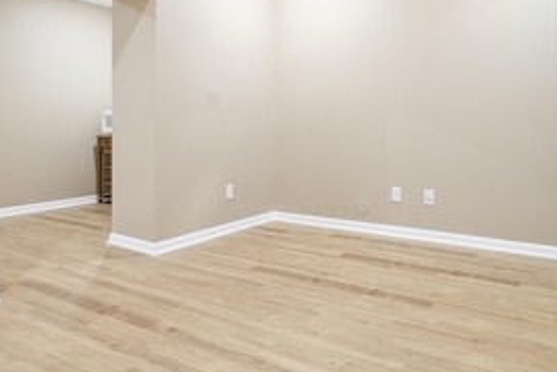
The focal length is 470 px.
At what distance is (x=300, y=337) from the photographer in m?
2.24

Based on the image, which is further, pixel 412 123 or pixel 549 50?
pixel 412 123

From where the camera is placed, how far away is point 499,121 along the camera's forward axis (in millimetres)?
3423

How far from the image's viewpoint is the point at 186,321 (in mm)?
2431

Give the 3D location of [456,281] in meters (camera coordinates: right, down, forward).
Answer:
(1.11, 0.56, 2.92)

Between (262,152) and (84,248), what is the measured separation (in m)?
1.74

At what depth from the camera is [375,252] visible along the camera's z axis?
11.8ft

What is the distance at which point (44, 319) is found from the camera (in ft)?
8.07

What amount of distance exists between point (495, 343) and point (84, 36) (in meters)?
5.51

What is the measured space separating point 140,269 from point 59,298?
1.88ft

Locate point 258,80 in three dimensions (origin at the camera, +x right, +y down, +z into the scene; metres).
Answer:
(-0.18, -1.05, 4.35)

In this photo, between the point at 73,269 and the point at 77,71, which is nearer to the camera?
the point at 73,269

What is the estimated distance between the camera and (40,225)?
4.62m

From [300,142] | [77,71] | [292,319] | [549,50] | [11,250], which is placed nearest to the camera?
[292,319]

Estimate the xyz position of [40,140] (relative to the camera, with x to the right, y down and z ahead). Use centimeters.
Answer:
(-268, -57, 536)

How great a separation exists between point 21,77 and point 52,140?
0.77 meters

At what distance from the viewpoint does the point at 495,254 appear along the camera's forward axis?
136 inches

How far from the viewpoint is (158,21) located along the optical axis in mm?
3345

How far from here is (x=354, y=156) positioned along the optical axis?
4.17 metres

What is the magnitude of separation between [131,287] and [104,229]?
5.68 ft

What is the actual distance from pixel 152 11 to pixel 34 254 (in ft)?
6.58

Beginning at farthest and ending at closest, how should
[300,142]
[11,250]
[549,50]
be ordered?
1. [300,142]
2. [11,250]
3. [549,50]

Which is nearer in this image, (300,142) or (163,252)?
(163,252)
